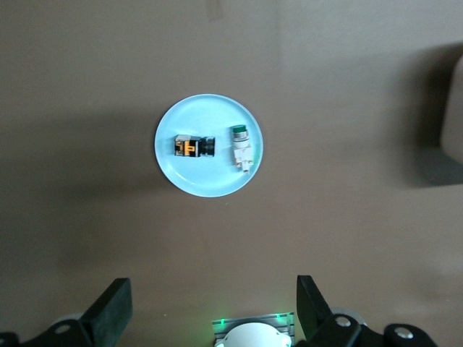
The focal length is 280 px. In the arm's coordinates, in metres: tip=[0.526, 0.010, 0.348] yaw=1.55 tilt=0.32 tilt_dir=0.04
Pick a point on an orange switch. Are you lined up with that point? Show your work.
Orange switch: at (194, 146)
Spot straight below the gripper: (223, 132)
Offset right in the image ≈ -0.048 m
Offset up in the image ≈ -0.014 m
Image right, in the arm's axes = (cos(yaw), sin(yaw)) = (cos(1.55), sin(1.55)) = (0.021, 1.000)
Image up, in the arm's axes = (-sin(yaw), cos(yaw)) = (-1.000, 0.021)
Move = offset right × image right + offset up × image up = -0.048 × (0.021, 1.000) + (-0.014) × (-1.000, 0.021) = (0.013, -0.048) m
Target = tip + move = (0.526, 0.010) + (0.013, -0.048) = (0.539, -0.038) m
Length of the move = √(0.013² + (-0.048)²) = 0.050 m
Lined up (within 0.02 m)? 0.050 ≥ 0.02, so no
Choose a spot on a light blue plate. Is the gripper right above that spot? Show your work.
Light blue plate: at (210, 185)
Spot straight below the gripper: (223, 132)
Offset right in the image ≈ -0.028 m
Offset up in the image ≈ -0.099 m
Image right, in the arm's axes = (cos(yaw), sin(yaw)) = (cos(1.55), sin(1.55)) = (0.021, 1.000)
Image up, in the arm's axes = (-sin(yaw), cos(yaw)) = (-1.000, 0.021)
Move = offset right × image right + offset up × image up = -0.028 × (0.021, 1.000) + (-0.099) × (-1.000, 0.021) = (0.098, -0.030) m
Target = tip + move = (0.526, 0.010) + (0.098, -0.030) = (0.624, -0.020) m
Length of the move = √(0.098² + (-0.030)²) = 0.102 m
Lined up (within 0.02 m)? 0.102 ≥ 0.02, so no
